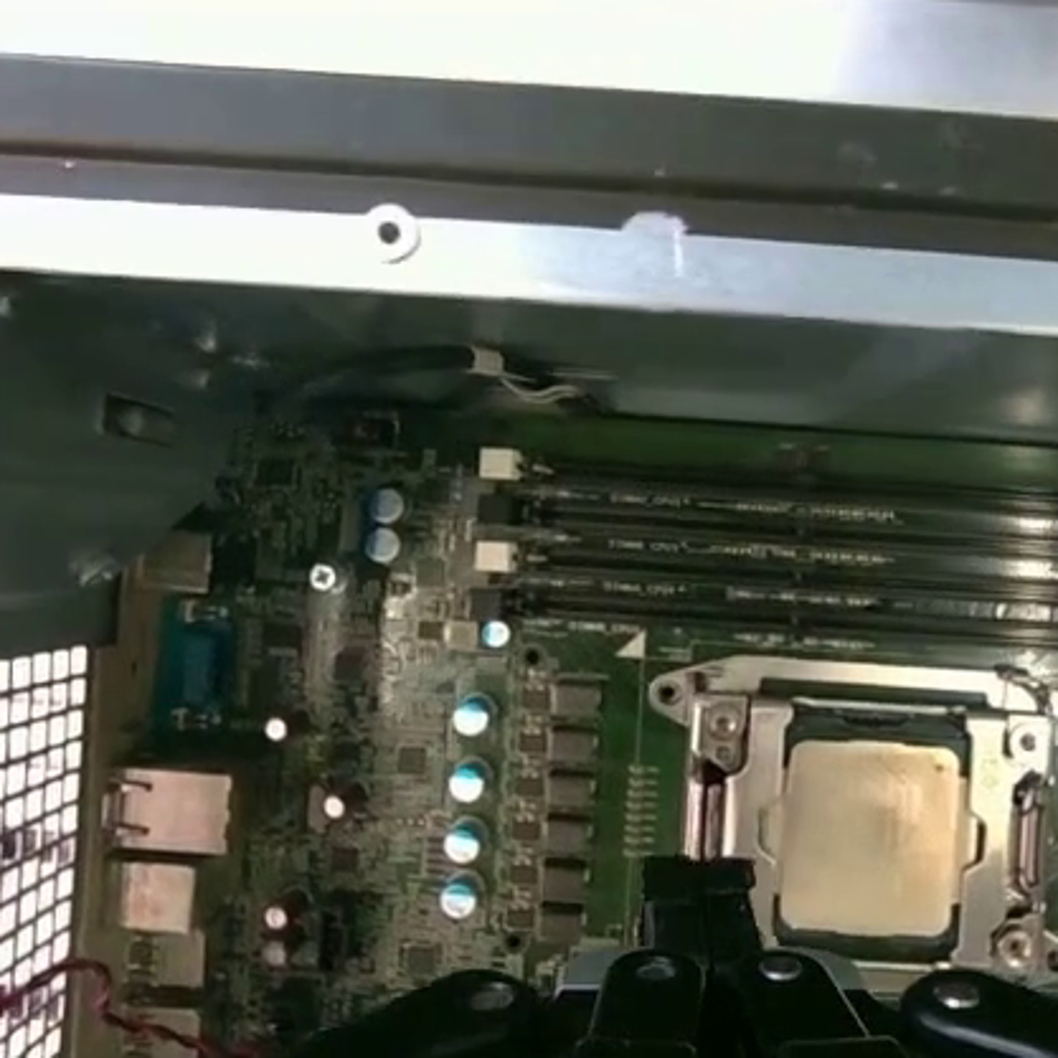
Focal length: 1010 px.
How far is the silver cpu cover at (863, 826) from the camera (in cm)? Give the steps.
Physical span ≈ 8.0 cm
Edges: (689, 816), (1043, 837)
Span in pixels = √((1043 − 689)² + (837 − 816)²) = 355 px
Depth = focal length × physical span / span in pixels = 1010 × 8.0 / 355 = 22.8 cm
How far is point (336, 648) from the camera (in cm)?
23.4
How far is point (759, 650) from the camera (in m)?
0.233
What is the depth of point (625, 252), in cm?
8.7
